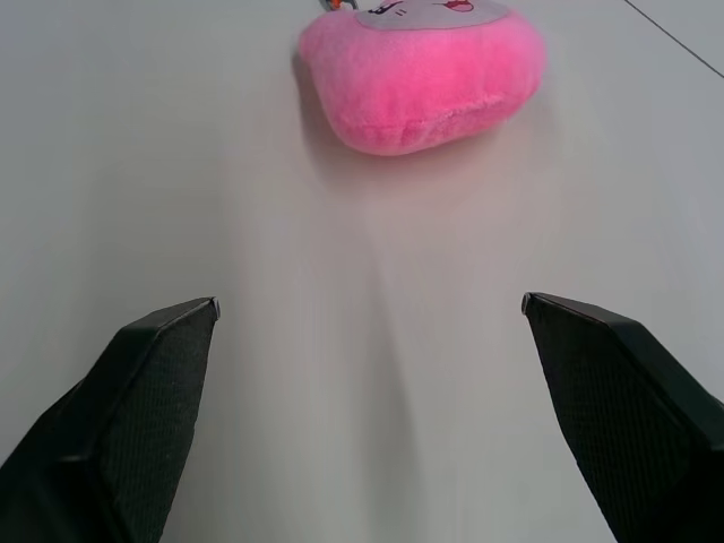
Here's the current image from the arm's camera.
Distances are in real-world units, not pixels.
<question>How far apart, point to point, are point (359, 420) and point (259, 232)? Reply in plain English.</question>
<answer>Straight-line distance, point (359, 420) to point (259, 232): 8.5 cm.</answer>
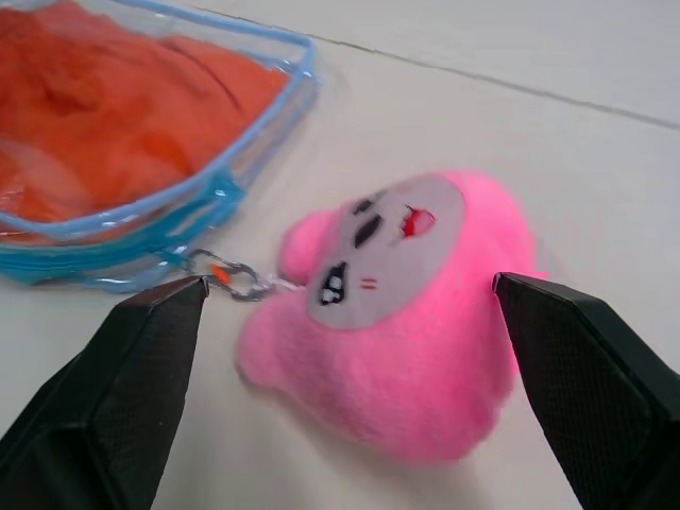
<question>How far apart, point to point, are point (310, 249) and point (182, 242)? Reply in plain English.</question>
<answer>Straight-line distance, point (310, 249) to point (182, 242): 5.2 cm.</answer>
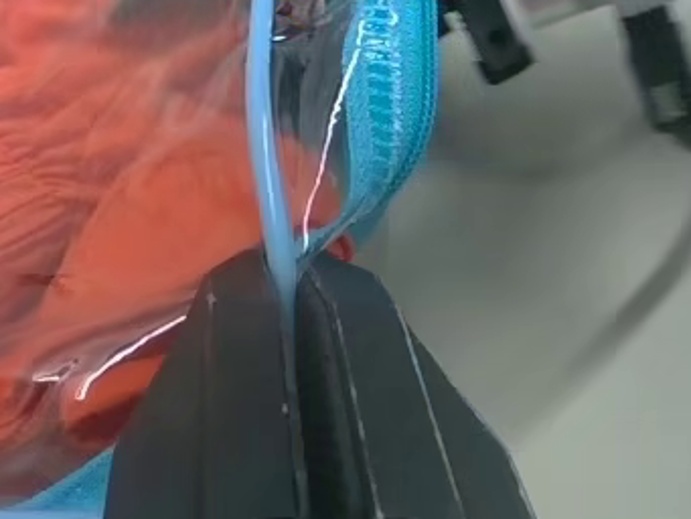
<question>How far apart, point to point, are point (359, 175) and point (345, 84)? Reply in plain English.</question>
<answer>Straight-line distance, point (359, 175) to point (345, 84): 1.3 cm.</answer>
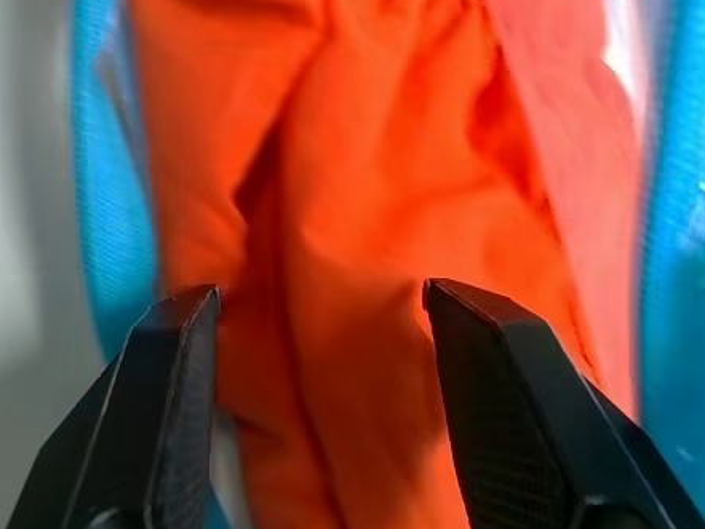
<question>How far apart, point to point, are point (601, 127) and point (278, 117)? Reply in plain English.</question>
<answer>Straight-line distance, point (601, 127) to point (278, 117): 10.2 cm.</answer>
